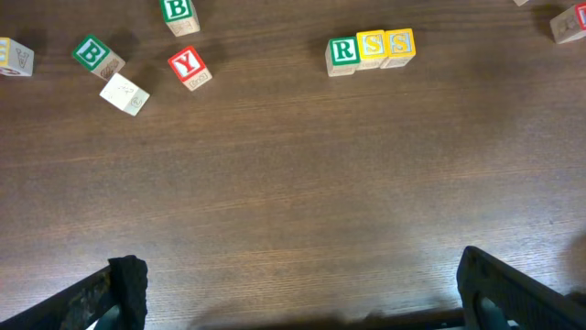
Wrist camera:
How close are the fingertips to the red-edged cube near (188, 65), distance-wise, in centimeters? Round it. 28 centimeters
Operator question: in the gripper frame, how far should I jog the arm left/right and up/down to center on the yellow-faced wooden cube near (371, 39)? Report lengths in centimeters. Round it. Right by 8 centimeters / up by 5 centimeters
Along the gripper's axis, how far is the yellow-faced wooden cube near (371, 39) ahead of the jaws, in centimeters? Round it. 27 centimeters
